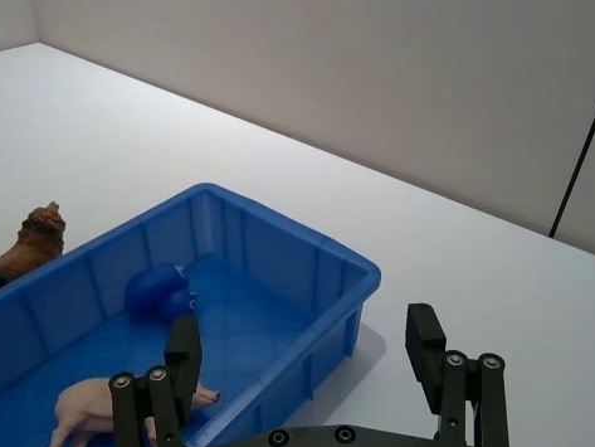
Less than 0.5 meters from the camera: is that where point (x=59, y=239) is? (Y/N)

Y.

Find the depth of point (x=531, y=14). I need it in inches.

About 16.5 inches from the camera.

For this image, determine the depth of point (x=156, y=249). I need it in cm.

Its depth is about 39.5 centimeters.

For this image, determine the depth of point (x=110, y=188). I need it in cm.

Around 54.3 centimeters.

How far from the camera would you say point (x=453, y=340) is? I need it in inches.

15.1 inches from the camera.

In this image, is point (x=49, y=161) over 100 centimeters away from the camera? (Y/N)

N.

